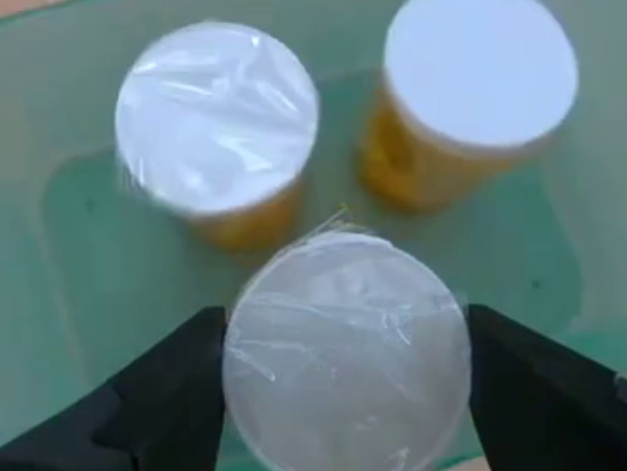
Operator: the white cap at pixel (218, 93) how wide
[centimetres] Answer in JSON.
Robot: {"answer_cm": 4.4}
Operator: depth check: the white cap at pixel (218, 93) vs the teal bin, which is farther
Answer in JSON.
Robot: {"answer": "teal bin"}
